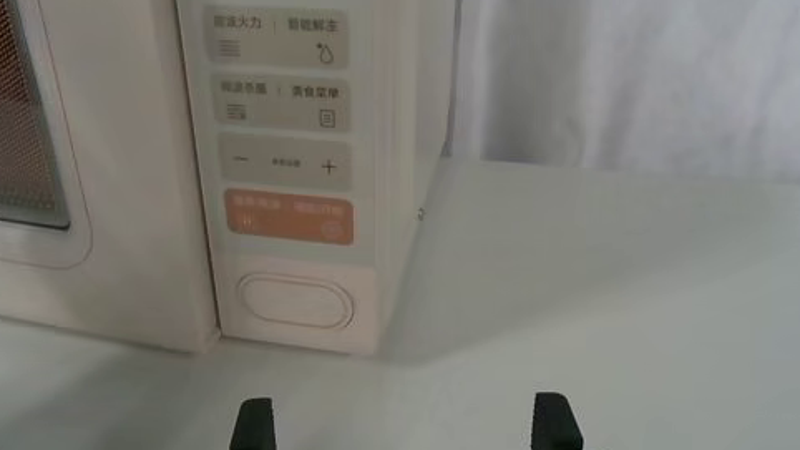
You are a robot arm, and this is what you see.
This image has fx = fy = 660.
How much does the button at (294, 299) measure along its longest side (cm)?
5.6 centimeters
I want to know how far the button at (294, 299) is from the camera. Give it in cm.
31.4 centimeters
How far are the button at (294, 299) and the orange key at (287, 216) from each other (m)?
0.046 meters
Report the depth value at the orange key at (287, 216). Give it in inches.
11.5 inches
